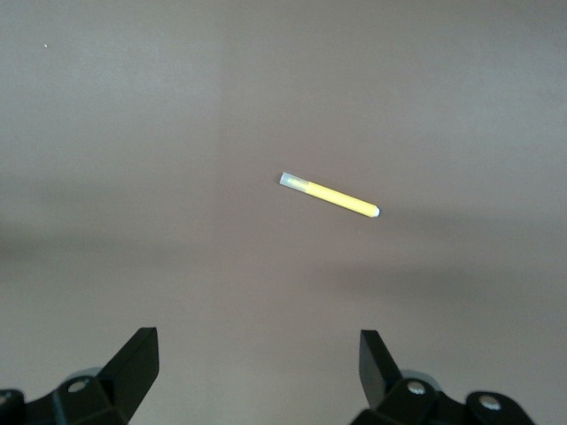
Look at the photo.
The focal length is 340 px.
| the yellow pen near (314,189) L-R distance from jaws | Right 4.9 centimeters. |
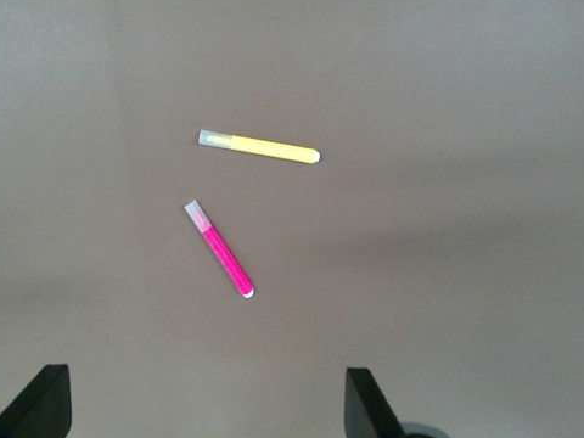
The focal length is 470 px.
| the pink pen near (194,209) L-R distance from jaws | Left 4.2 centimeters. |
